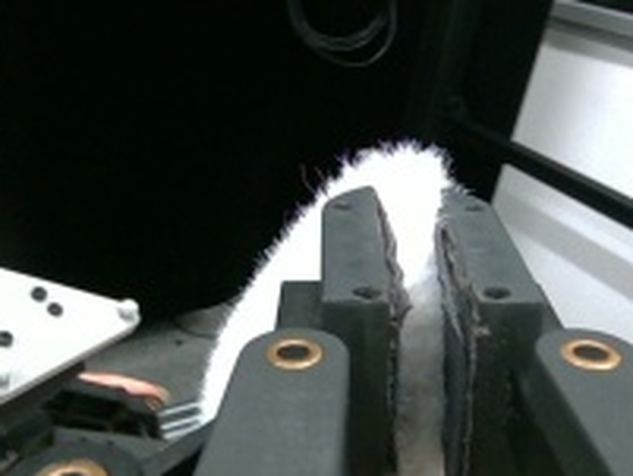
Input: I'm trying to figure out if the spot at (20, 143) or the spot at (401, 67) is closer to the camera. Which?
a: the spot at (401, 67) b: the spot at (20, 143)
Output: b
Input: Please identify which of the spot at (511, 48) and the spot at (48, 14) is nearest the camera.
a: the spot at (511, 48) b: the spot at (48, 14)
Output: b
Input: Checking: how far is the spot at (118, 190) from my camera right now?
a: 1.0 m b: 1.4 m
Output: b
